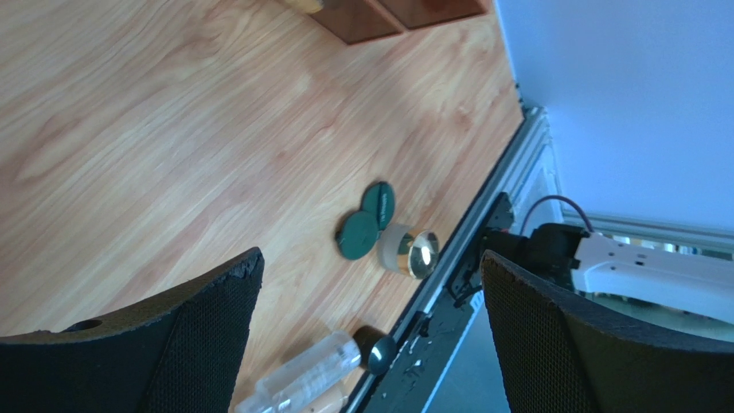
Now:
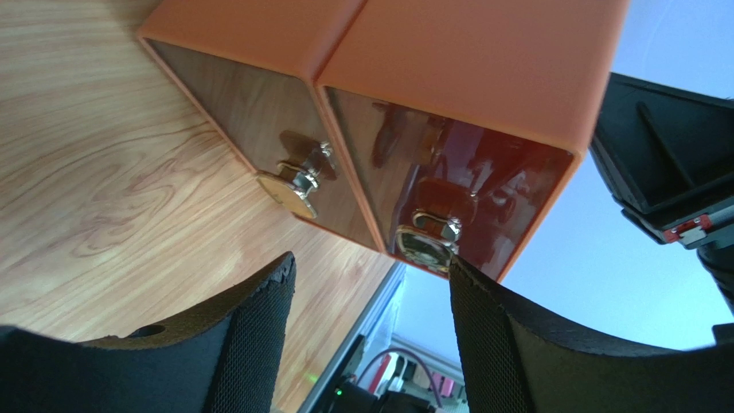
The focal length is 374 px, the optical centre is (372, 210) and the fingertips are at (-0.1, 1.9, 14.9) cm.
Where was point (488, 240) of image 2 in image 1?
out of view
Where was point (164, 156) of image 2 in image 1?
out of view
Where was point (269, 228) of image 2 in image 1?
[329, 57]
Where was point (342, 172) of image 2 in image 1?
out of view
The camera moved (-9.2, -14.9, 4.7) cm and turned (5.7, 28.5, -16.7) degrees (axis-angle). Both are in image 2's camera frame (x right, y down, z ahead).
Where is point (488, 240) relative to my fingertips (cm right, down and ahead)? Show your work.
In image 1: out of view, so can't triangulate
Estimated depth ~ 14.4 cm
Right of the camera = (x - centre x) * depth / focal length = (488 - 372) * 14.4 / 374 = 4.5 cm
Down from the camera = (y - centre y) * depth / focal length = (240 - 210) * 14.4 / 374 = 1.2 cm
From the fingertips = (right, down, depth) - fingertips = (4.5, 1.2, 14.4) - (-0.1, 1.9, 14.9) = (4.6, -0.7, -0.5) cm
Would the fingertips close on that exact spot? maybe
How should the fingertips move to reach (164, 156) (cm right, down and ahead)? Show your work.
In image 1: out of view, so can't triangulate
Estimated depth ~ 15.7 cm
Right of the camera = (x - centre x) * depth / focal length = (164 - 372) * 15.7 / 374 = -8.7 cm
Down from the camera = (y - centre y) * depth / focal length = (156 - 210) * 15.7 / 374 = -2.3 cm
From the fingertips = (right, down, depth) - fingertips = (-8.7, -2.3, 15.7) - (-0.1, 1.9, 14.9) = (-8.6, -4.2, 0.8) cm
Would the fingertips close on that exact spot? no
